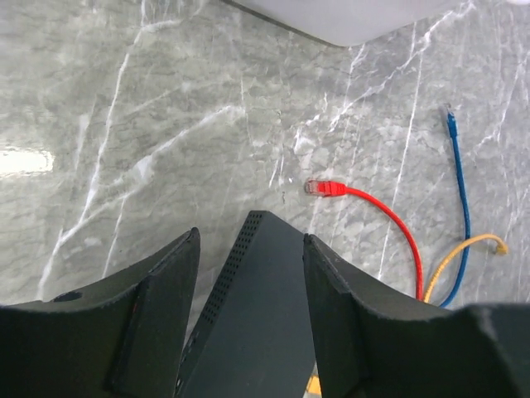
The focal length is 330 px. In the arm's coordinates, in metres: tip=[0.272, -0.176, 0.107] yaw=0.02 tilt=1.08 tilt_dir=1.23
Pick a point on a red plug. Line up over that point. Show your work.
Red plug: pixel (325, 188)
Spot straight below the gripper: (181, 235)
Offset right in the picture ≈ 0.124 m
Offset up in the picture ≈ 0.042 m
Picture right, in the arm's axes = (cos(yaw), sin(yaw)) = (cos(0.02), sin(0.02)) = (1.000, 0.020)
Picture up, in the arm's axes = (-sin(yaw), cos(yaw)) = (-0.020, 1.000)
Move = offset right × picture right + offset up × picture up = 0.124 × (1.000, 0.020) + 0.042 × (-0.020, 1.000) = (0.123, 0.044) m
Goal = tip + move = (0.272, -0.176) + (0.123, 0.044) = (0.395, -0.132) m
Distance to move = √(0.123² + 0.044²) = 0.131 m
Already lined up (within 0.02 m)? 0.131 ≥ 0.02, so no
